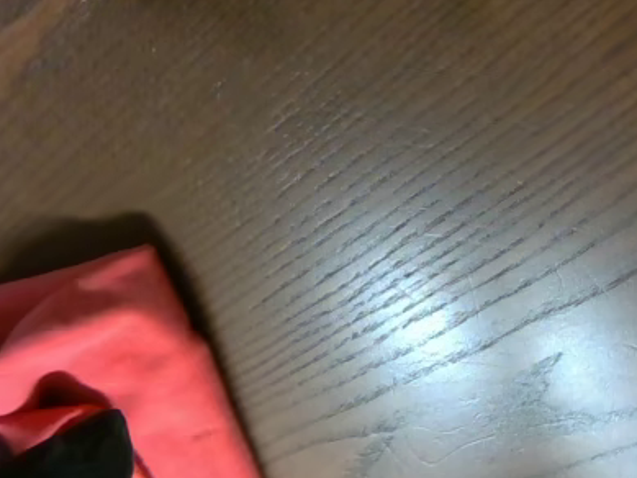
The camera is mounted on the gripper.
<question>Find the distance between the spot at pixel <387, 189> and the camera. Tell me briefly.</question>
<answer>Looking through the camera, the spot at pixel <387, 189> is about 17.2 cm away.</answer>
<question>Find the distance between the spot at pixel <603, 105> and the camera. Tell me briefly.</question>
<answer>Looking through the camera, the spot at pixel <603, 105> is about 14.9 cm away.</answer>
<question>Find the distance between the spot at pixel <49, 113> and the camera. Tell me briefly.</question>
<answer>Looking through the camera, the spot at pixel <49, 113> is about 18.4 cm away.</answer>
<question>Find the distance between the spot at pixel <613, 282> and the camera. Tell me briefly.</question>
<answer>Looking through the camera, the spot at pixel <613, 282> is about 16.9 cm away.</answer>
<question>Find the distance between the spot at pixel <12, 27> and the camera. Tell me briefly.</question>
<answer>Looking through the camera, the spot at pixel <12, 27> is about 17.5 cm away.</answer>
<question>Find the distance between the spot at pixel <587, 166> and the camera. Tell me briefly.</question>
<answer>Looking through the camera, the spot at pixel <587, 166> is about 15.6 cm away.</answer>
